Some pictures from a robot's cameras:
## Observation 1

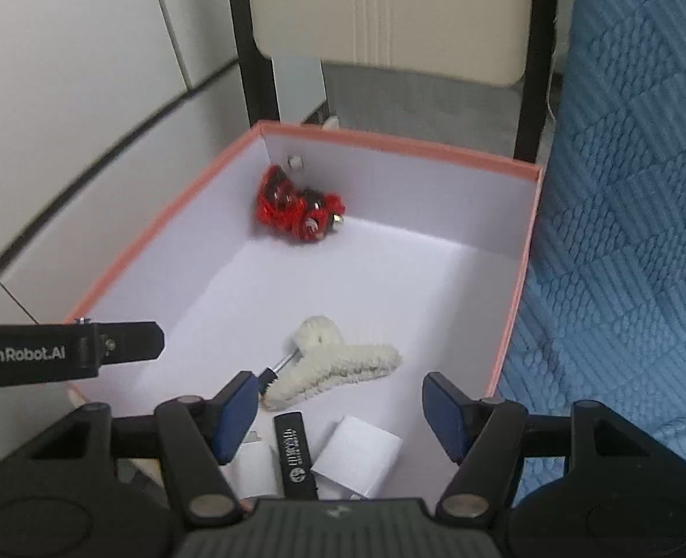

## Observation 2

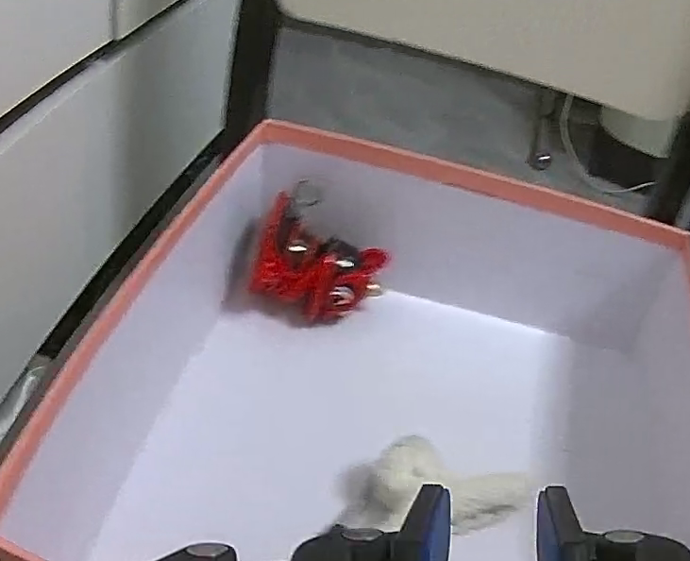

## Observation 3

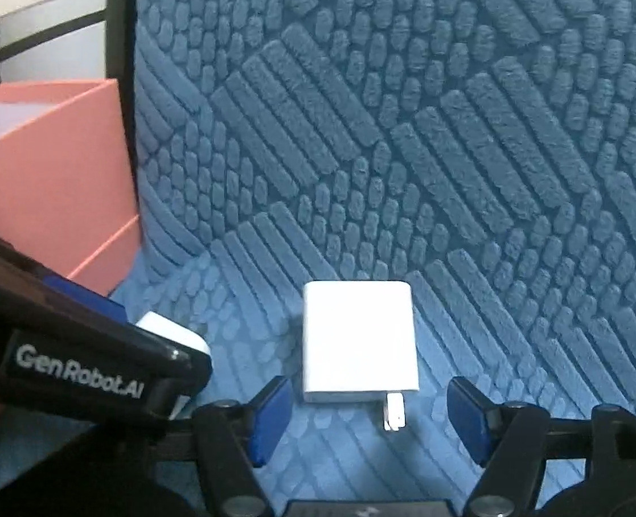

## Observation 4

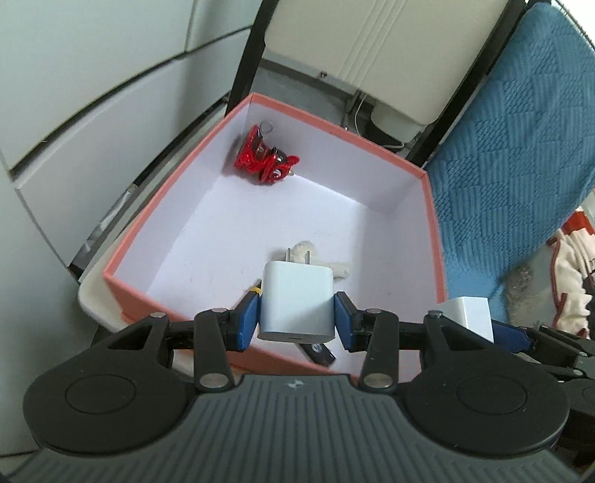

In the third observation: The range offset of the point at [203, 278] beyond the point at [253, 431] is 13.3 cm.
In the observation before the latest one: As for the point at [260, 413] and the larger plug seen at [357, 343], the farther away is the larger plug seen at [357, 343].
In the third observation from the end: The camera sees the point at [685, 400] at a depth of 35.7 cm.
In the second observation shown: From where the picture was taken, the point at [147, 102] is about 62.9 cm away.
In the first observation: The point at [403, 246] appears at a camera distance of 43.2 cm.
